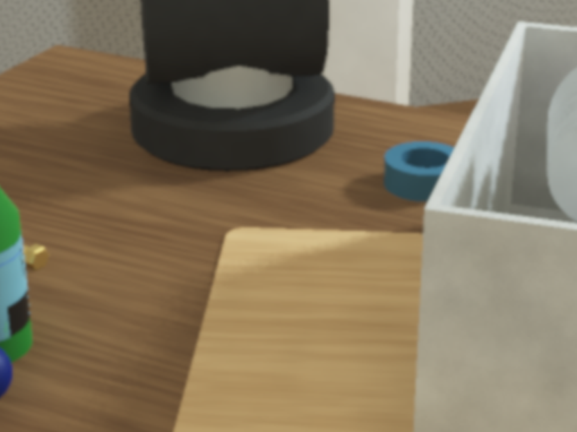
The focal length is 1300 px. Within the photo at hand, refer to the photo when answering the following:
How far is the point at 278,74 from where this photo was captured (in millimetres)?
878

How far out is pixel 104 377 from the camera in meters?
0.649

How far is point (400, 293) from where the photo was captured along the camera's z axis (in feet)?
2.357

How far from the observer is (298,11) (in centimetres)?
83.8

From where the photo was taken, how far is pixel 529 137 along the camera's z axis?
0.788m

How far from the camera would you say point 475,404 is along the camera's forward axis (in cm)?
57.8

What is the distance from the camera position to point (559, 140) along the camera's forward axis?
569 millimetres

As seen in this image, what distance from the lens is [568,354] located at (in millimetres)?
552
